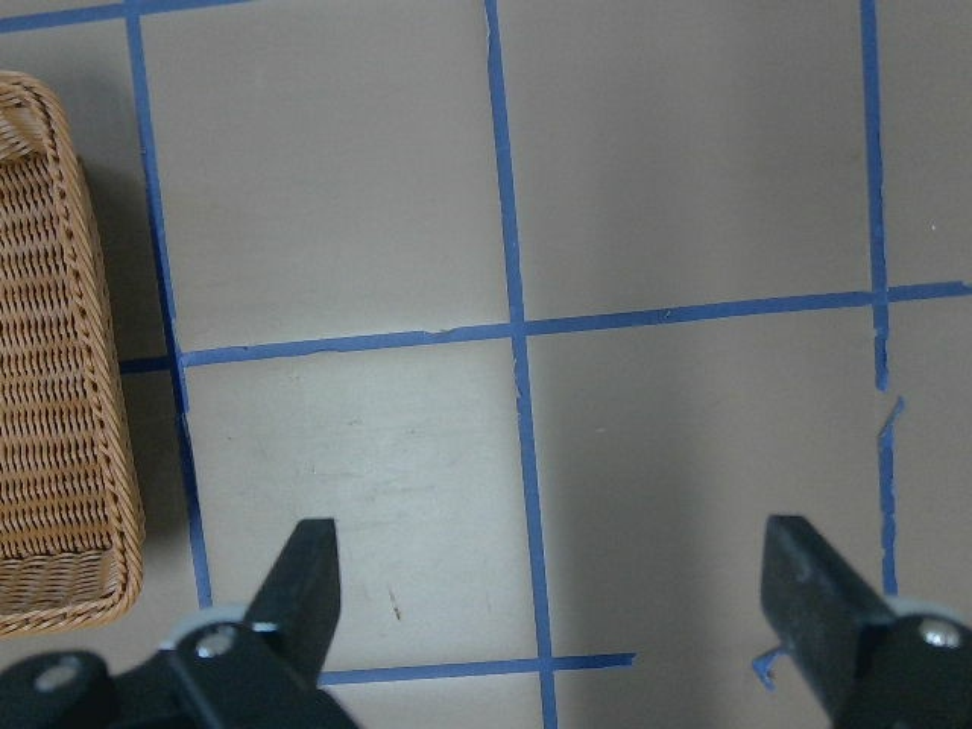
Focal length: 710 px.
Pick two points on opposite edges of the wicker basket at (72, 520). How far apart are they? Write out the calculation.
Physical span ≈ 29.5 cm
Opposite edges: (71, 146), (71, 628)
Span in pixels = 628 - 146 = 482 px
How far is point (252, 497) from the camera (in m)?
0.50
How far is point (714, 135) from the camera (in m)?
0.46
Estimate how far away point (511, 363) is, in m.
0.48
